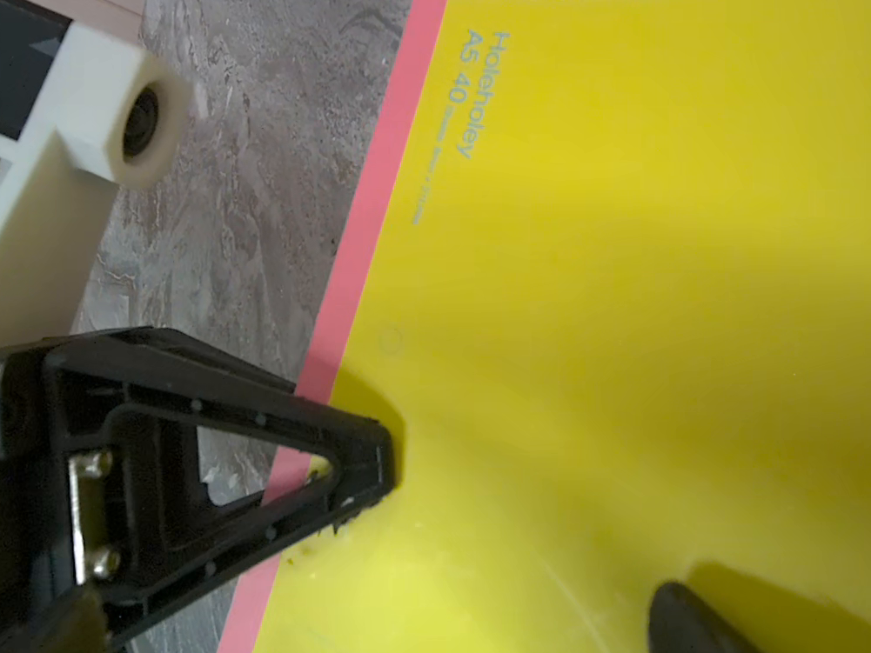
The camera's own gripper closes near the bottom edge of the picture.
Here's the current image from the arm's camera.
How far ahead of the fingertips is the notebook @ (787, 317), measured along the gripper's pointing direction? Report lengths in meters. 0.015 meters or so.
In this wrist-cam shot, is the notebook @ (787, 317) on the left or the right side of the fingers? Hmm, right.
